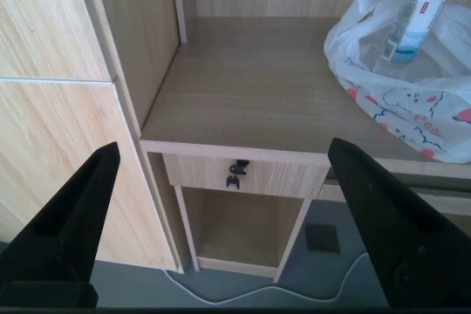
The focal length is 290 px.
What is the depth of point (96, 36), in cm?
34.0
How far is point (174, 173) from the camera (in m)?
0.543
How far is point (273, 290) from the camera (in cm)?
94.8
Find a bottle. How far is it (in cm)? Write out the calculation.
Pixel: (394, 53)
Endpoints: (392, 26), (422, 42)
Span in the image = √((422 − 392)² + (42 − 26)²) = 34 px
True span ≈ 5.3 cm
Distance = focal length × true span / span in the image = 290 × 5.3 / 34 = 45.2 cm
